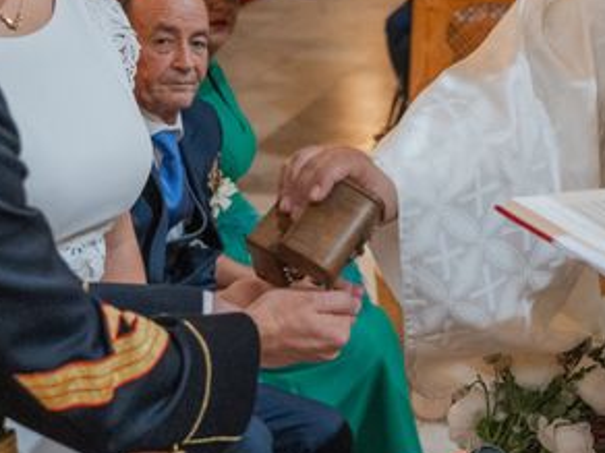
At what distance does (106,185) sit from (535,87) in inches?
32.4

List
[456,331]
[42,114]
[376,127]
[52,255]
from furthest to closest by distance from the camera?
[376,127] > [456,331] > [42,114] > [52,255]

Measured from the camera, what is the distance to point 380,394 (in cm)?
427

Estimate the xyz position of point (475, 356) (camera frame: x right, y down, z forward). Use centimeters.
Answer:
(27, 20, 318)

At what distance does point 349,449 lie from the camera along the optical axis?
395 centimetres

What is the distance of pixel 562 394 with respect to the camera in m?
3.18

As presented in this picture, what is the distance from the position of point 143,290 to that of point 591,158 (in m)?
0.83

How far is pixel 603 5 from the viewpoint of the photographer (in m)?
3.06

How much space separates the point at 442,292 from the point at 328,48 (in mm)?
9738

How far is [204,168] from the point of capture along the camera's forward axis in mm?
4152

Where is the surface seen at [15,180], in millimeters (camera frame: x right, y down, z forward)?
(-255, -41, 1808)

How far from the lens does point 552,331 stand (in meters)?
3.20

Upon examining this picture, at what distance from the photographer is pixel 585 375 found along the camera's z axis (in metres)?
3.18

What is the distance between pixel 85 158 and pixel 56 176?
5cm

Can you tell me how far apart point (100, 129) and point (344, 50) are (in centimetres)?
1021

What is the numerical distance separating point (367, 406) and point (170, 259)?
0.58m

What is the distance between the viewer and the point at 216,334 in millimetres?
2099

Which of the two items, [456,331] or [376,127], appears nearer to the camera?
[456,331]

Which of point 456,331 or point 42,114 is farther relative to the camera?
point 456,331

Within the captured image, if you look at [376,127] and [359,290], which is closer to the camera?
[359,290]

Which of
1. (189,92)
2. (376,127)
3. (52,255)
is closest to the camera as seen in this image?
(52,255)

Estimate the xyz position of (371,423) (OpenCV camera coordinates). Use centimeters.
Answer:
(15, 41, 428)

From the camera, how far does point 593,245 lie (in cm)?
240
